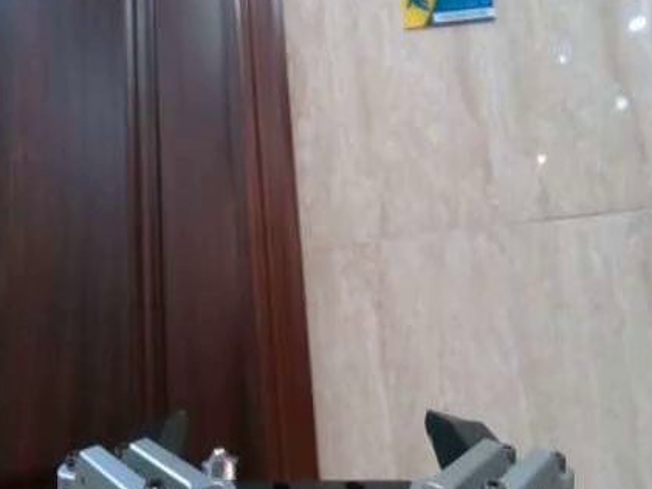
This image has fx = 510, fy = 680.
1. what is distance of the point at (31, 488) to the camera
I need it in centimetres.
Maybe 61.0 cm.
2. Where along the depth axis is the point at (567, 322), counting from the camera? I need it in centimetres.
It's roughly 61.4 cm from the lens.
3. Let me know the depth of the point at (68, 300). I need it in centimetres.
That's 66.0 cm.
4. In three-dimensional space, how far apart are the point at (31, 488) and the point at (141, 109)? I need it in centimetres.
About 41.6 cm apart.
